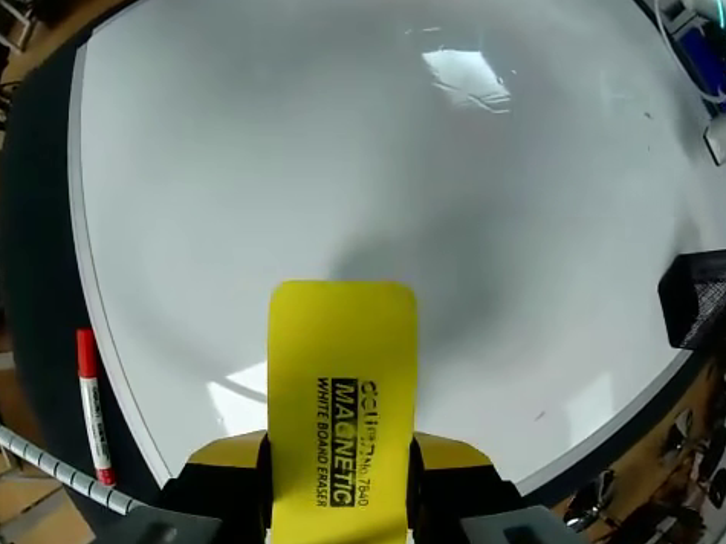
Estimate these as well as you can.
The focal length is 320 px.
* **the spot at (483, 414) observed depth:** 0.185 metres
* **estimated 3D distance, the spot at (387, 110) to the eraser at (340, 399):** 0.183 metres
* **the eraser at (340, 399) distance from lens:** 0.090 metres
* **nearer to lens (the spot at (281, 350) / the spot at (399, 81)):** the spot at (281, 350)
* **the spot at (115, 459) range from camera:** 0.168 metres
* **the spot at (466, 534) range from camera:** 0.045 metres
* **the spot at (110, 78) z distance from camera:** 0.190 metres
